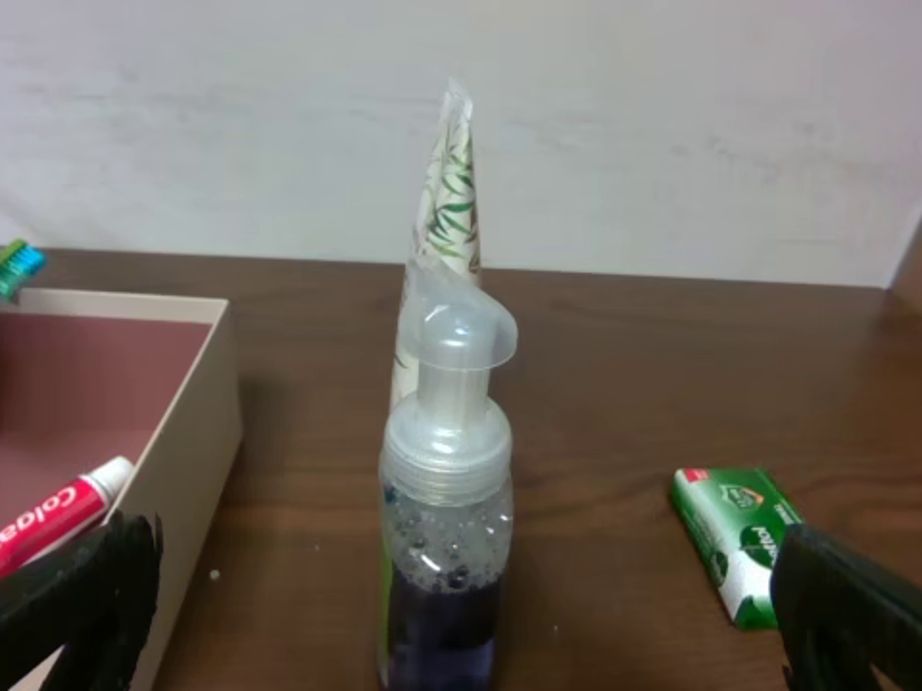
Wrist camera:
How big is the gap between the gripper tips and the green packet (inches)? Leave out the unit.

10.5

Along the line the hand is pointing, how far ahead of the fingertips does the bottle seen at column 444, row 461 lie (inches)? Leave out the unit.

3.2

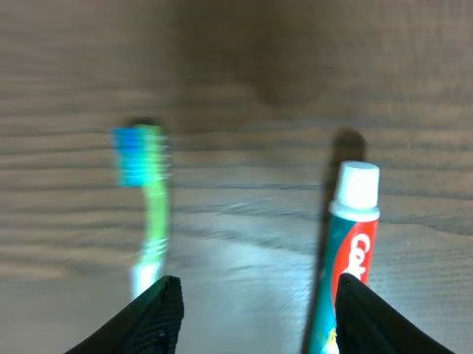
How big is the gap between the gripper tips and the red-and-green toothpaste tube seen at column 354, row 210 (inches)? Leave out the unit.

2.7

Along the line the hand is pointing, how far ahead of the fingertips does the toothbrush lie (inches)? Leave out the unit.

3.0

